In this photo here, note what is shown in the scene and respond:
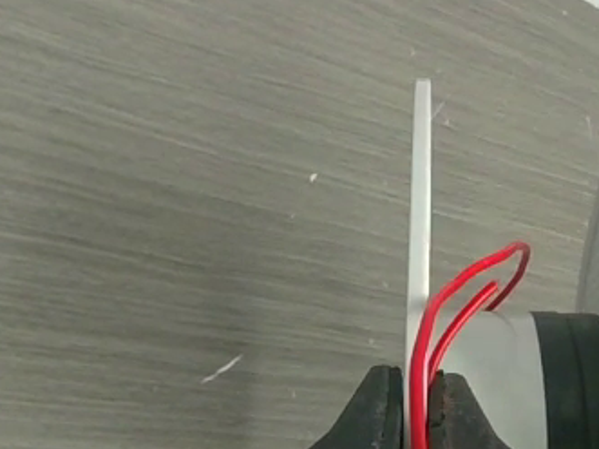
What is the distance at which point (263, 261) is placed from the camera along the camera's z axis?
1.429 feet

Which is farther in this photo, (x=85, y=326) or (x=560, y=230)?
(x=560, y=230)

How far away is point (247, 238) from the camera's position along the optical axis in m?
0.435

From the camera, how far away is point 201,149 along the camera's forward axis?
0.437 m

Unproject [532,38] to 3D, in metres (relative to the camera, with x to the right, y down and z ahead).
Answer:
(0.174, -0.138, 0.575)

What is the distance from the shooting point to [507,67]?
555 mm

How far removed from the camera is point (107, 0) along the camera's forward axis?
43.4cm

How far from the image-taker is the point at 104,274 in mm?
397

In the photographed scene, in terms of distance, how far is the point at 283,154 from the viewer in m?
0.457

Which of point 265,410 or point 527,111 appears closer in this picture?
point 265,410

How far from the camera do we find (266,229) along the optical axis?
442 mm

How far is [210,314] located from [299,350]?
0.053 m

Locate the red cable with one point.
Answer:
[464, 285]

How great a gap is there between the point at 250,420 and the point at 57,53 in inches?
8.14

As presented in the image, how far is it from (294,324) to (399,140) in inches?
5.57

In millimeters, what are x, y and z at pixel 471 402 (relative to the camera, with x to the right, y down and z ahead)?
(27, 28, 121)

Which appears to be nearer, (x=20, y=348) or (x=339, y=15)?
(x=20, y=348)

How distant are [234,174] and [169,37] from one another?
0.080 meters
